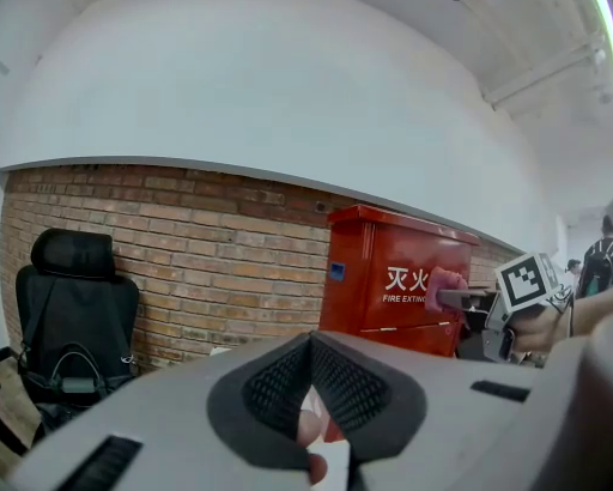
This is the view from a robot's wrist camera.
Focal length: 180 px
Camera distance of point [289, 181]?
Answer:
63.2 centimeters
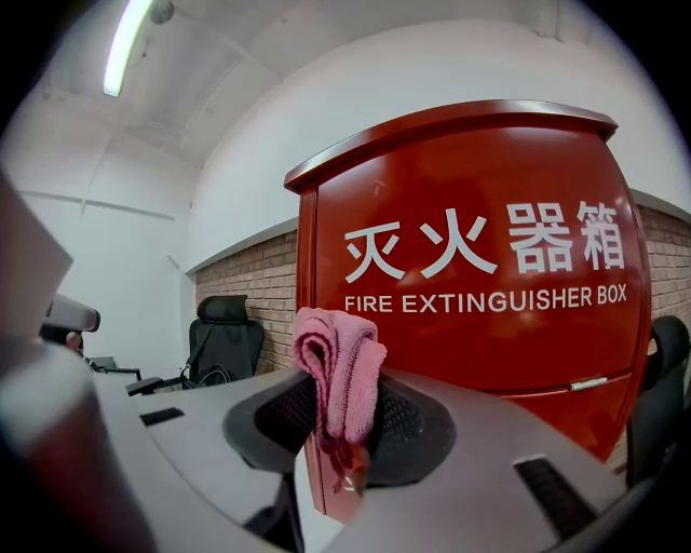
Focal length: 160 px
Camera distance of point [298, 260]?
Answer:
16.4 centimeters
